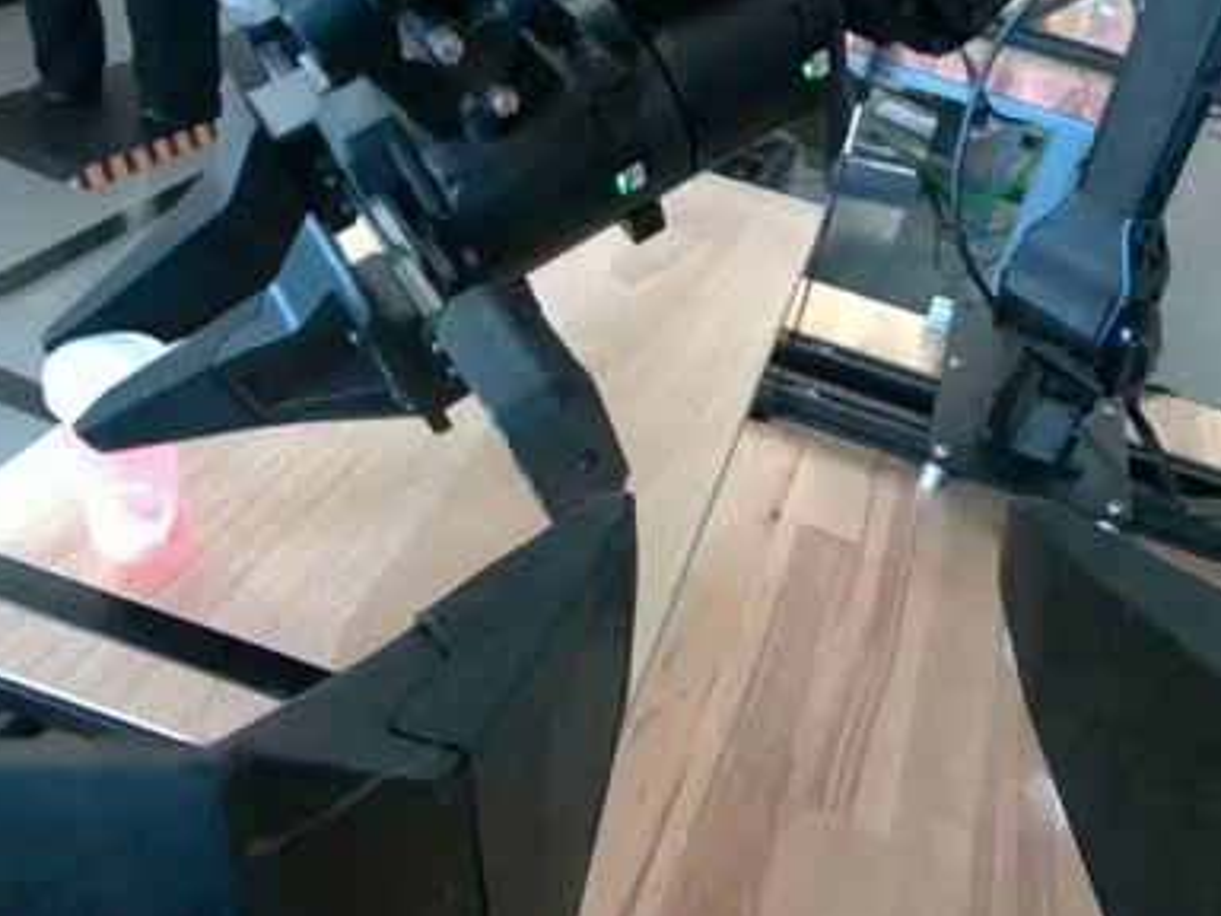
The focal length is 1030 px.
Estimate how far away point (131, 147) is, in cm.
240.2
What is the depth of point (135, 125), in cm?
249.3
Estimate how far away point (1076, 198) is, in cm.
55.7
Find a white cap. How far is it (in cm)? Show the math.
Pixel: (96, 360)
Edges: (46, 400), (131, 334)
Size in the image = √((131 − 46)² + (400 − 334)²) = 108 px
True size ≈ 2.6 cm
Distance from the camera = focal length × true size ÷ size in the image = 1030 × 2.6 ÷ 108 = 24.8 cm
